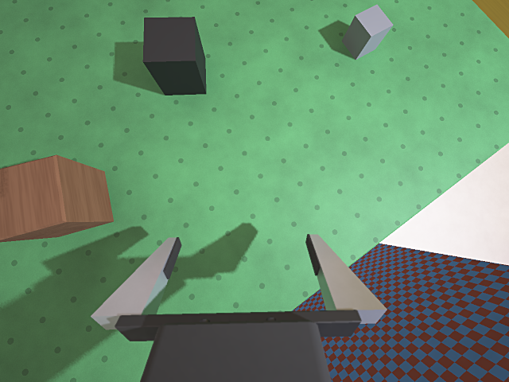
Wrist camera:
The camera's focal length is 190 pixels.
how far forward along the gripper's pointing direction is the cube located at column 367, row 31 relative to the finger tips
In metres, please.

Approx. 0.163 metres

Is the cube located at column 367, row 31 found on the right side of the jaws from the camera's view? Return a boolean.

True

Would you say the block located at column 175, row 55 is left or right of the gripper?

Left

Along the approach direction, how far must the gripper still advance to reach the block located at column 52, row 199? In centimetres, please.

Approx. 1.2 centimetres

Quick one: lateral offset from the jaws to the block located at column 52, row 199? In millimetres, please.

Left 145 millimetres

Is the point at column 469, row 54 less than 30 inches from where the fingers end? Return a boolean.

True

